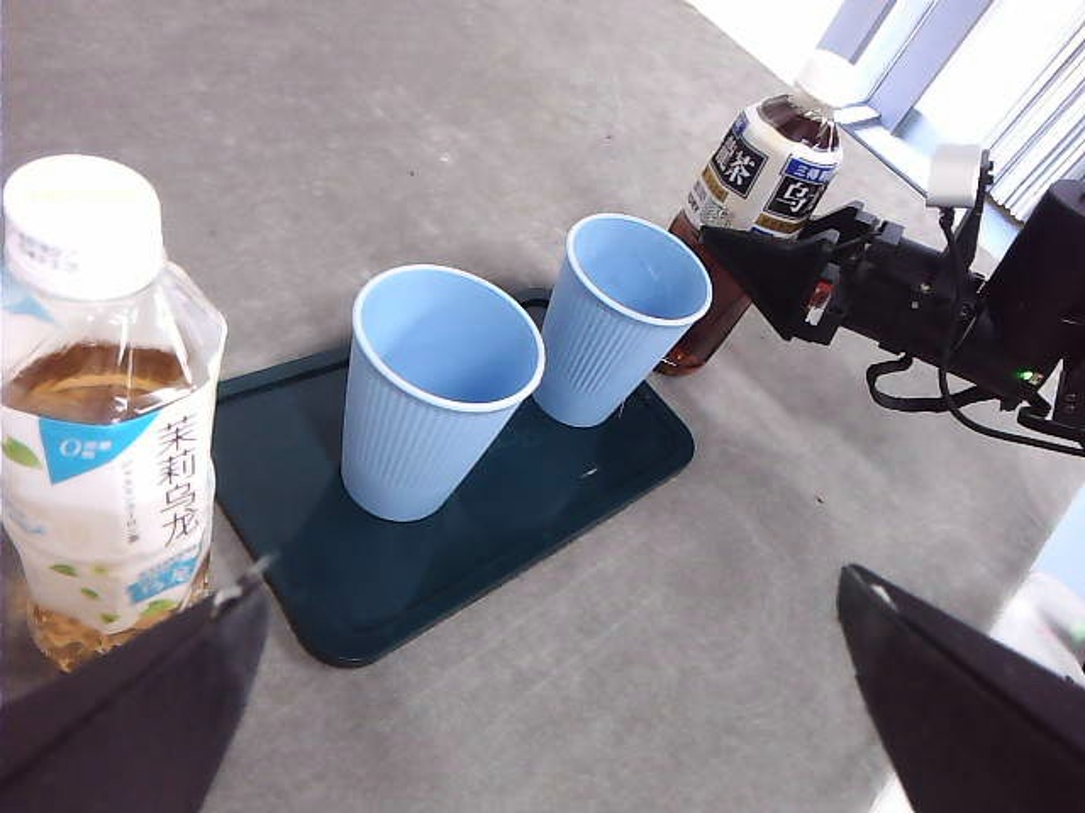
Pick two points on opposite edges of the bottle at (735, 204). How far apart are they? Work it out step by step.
True span ≈ 6.0 cm
Edge pixels: (698, 180), (785, 238)
Apparent span = √((785 − 698)² + (238 − 180)²) = 105 px
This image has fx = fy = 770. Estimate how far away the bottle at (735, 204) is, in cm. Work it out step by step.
Depth = focal length × true span / apparent span = 770 × 6.0 / 105 = 44.0 cm
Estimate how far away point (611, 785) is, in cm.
34.1
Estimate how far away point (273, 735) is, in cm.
30.7
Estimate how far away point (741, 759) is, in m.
0.370
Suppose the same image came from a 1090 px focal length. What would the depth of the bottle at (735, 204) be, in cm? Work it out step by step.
Depth = focal length × true span / apparent span = 1090 × 6.0 / 105 = 62.3 cm
